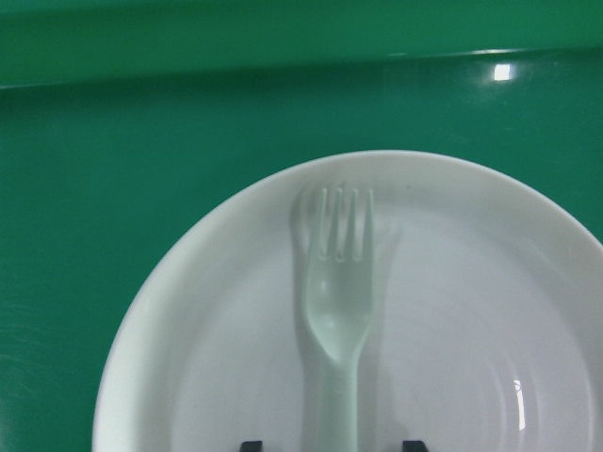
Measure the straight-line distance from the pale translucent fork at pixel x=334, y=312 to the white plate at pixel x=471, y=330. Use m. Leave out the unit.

0.049

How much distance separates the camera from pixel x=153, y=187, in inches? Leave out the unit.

6.3

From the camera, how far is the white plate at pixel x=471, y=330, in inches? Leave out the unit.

6.1

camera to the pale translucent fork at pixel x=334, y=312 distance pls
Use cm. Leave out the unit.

15.2

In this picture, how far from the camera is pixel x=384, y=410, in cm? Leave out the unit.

15.2

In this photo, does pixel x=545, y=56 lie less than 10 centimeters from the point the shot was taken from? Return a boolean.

false

